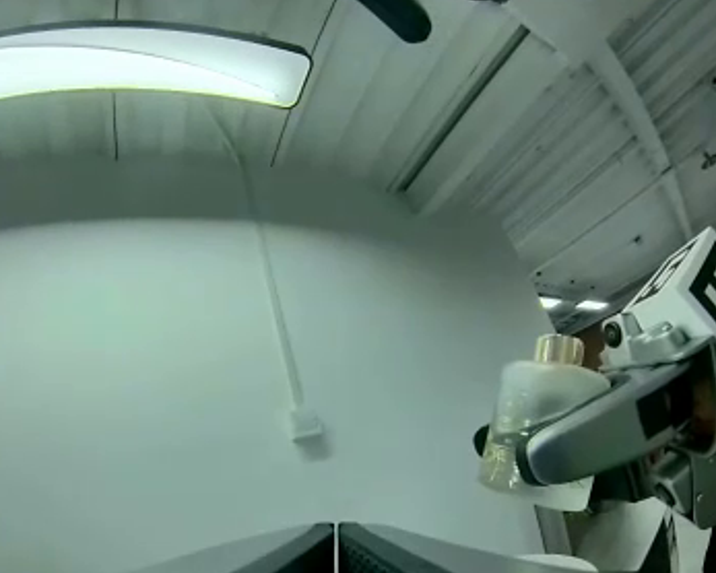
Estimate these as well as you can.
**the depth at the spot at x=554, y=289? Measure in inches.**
approx. 170.3 in

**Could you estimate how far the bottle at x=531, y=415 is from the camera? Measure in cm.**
approx. 14.6 cm

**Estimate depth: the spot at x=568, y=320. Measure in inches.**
approx. 192.3 in

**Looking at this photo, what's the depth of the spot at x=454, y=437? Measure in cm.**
approx. 111.3 cm

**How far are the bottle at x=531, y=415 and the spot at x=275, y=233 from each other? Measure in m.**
approx. 1.234 m

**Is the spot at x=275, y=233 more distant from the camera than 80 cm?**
yes

